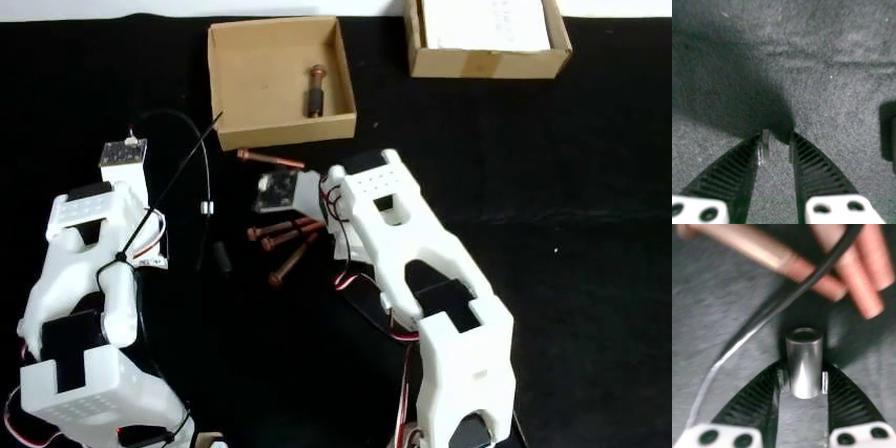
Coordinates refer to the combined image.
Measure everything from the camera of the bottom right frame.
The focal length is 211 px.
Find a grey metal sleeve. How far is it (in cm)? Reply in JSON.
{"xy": [805, 363], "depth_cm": 11.0}
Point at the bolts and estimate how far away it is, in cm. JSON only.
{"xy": [819, 283], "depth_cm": 10.4}
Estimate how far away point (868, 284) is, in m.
0.10
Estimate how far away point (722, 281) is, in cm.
11.1
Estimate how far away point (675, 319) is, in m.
0.12
